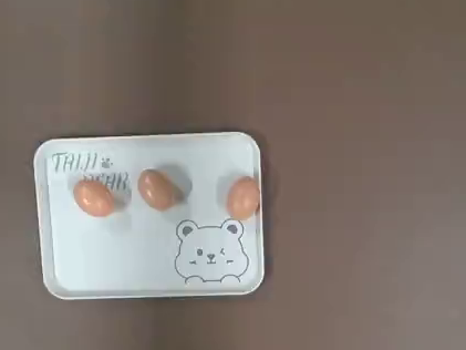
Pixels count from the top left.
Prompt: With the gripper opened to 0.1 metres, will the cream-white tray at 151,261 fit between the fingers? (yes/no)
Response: no

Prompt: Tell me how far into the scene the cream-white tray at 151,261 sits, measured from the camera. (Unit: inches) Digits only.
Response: 23.6

